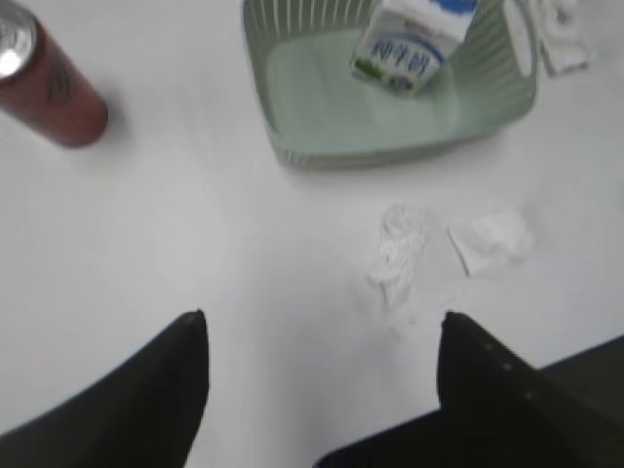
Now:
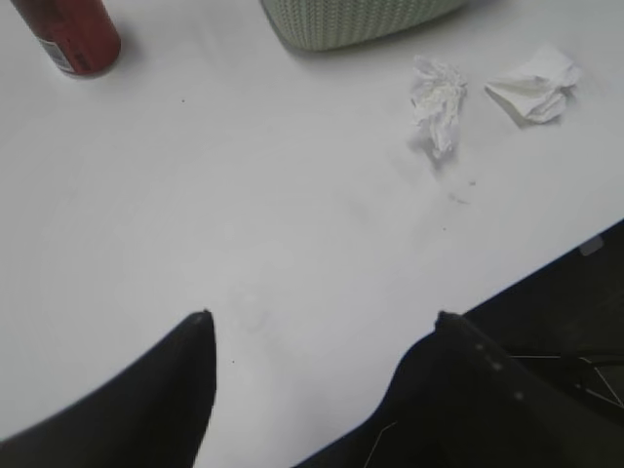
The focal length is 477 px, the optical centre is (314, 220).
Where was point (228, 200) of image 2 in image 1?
[197, 300]
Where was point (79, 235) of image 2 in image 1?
[56, 311]
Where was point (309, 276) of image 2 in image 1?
[256, 385]
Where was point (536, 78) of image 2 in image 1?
[492, 238]
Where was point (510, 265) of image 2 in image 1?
[421, 403]
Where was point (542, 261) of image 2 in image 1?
hidden
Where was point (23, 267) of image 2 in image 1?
[4, 333]
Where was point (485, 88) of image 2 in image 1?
[447, 230]
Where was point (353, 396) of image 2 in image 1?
out of view
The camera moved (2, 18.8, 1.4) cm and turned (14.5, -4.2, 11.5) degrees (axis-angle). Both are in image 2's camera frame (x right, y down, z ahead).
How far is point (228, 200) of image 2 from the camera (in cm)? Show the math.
In image 1: (197, 300)
Lens distortion: small
Corrected for the turn = (197, 300) rotated by (-14.5, 4.2, -11.5) degrees = (257, 450)
Parallax in y = 450 - 200 = 250 px
Pixels from centre = 450 - 220 = 230 px
Depth = (focal length * move down - pixels from centre * move ahead) / parallax = (477 * 18.8 - 230 * 1.4) / 250 = (8967.6 - 322) / 250 = 8645.6 / 250 = 34.6 cm
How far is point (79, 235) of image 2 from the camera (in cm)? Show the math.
In image 1: (56, 311)
Lens distortion: small
Corrected for the turn = (56, 311) rotated by (-14.5, 4.2, -11.5) degrees = (114, 490)
Parallax in y = 490 - 235 = 255 px
Pixels from centre = 490 - 220 = 270 px
Depth = (focal length * move down - pixels from centre * move ahead) / parallax = (477 * 18.8 - 270 * 1.4) / 255 = (8967.6 - 378) / 255 = 8589.6 / 255 = 33.7 cm
